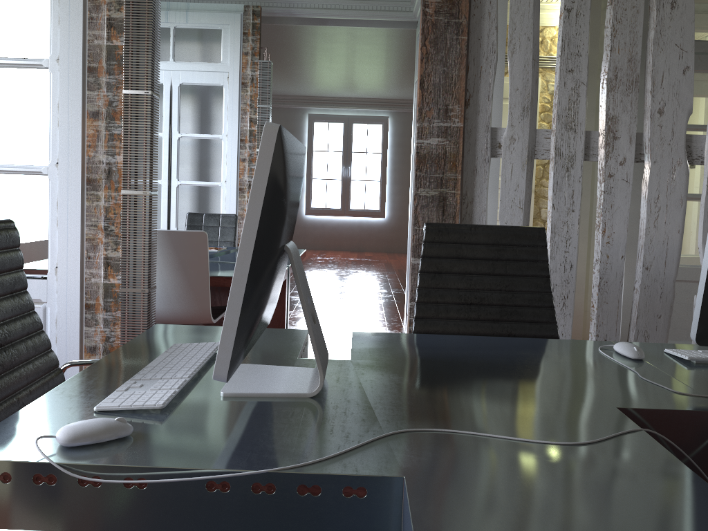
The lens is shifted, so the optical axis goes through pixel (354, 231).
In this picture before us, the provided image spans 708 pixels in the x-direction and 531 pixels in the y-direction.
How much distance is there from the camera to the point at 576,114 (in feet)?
7.84

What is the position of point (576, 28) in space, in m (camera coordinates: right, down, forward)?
(0.86, -0.78, 2.37)

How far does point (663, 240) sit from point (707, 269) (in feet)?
3.93

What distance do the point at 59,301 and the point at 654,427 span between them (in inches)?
88.3

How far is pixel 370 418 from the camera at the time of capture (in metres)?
1.03

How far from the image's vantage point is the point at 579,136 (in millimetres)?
2395

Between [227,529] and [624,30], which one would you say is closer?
[227,529]

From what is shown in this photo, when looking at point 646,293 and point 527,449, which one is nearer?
point 527,449

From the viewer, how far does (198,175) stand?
595 cm

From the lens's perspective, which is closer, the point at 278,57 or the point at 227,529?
the point at 227,529

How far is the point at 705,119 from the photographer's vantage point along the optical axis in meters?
5.92

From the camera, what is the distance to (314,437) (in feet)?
3.09

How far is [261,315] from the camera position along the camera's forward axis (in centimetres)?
107

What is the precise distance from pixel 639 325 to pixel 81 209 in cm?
230

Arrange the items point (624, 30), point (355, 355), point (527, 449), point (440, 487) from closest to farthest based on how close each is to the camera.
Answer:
point (440, 487) → point (527, 449) → point (355, 355) → point (624, 30)

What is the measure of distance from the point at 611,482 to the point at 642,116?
3.45 meters

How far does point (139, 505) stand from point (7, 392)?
624 millimetres

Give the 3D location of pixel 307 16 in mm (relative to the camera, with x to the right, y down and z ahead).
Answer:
(-442, -2032, 5803)

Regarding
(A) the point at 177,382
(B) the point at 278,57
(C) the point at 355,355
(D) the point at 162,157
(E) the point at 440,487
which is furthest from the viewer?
(B) the point at 278,57

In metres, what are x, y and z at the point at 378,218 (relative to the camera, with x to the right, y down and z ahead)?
(0.49, -0.25, 12.17)

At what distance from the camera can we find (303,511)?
825mm

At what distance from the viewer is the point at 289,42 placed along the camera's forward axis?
7710mm

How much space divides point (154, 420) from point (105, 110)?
180 cm
